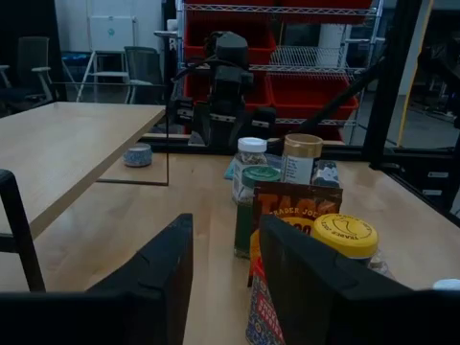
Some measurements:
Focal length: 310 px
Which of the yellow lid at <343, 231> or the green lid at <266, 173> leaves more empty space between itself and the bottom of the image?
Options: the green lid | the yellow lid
the green lid
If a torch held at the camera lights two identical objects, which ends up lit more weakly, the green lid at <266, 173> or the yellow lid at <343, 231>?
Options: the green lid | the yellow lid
the green lid
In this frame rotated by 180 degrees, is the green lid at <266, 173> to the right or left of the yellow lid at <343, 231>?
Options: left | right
right
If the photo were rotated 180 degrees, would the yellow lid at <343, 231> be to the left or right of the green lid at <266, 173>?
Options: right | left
left
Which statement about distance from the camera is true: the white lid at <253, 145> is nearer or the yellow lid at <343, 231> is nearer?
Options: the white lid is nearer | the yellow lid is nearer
the yellow lid is nearer
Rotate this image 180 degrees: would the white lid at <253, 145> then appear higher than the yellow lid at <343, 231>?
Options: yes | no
no
